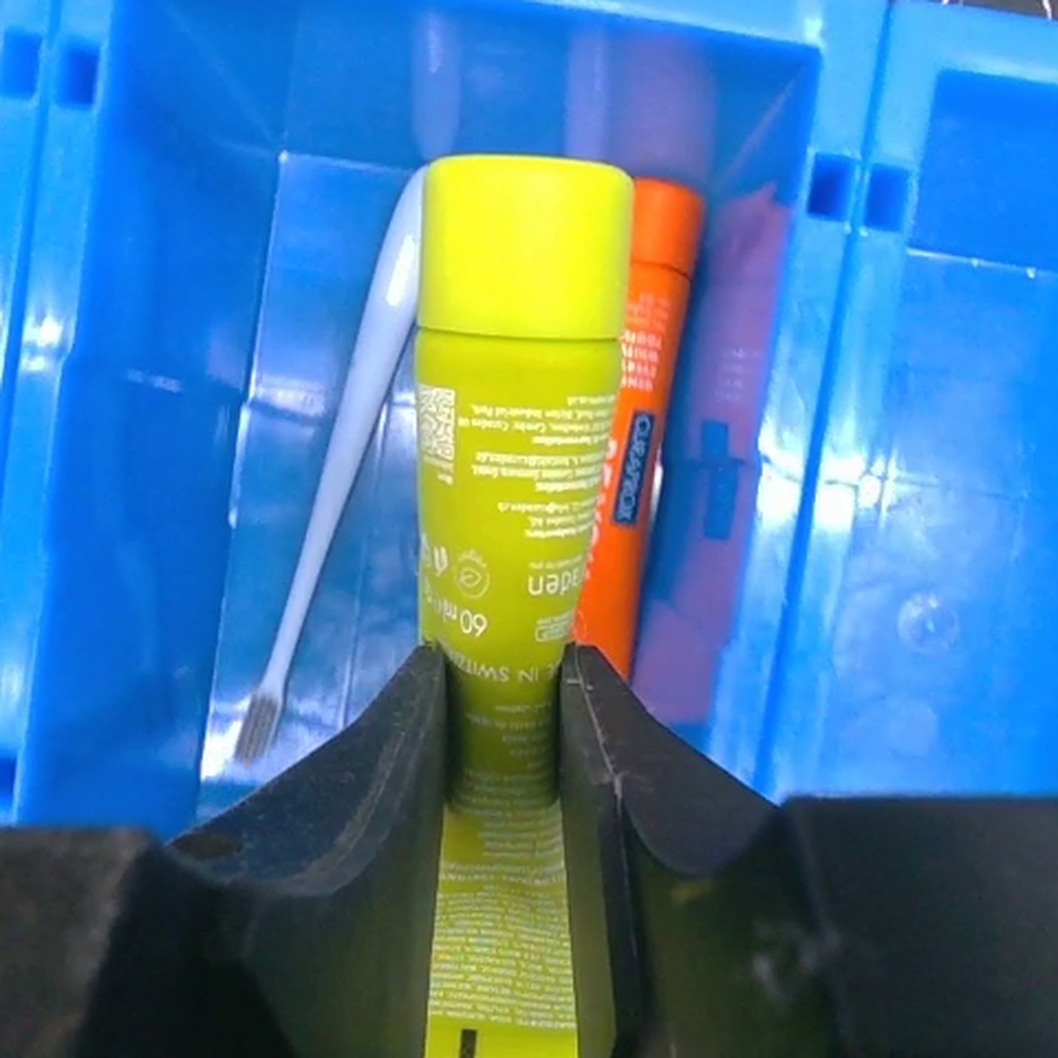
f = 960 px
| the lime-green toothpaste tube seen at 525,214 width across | 2.4 cm. |
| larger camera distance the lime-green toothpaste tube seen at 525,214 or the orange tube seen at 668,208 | The orange tube. |
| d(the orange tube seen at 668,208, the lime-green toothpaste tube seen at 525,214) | 15.3 cm. |
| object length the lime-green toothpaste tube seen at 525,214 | 8.9 cm. |
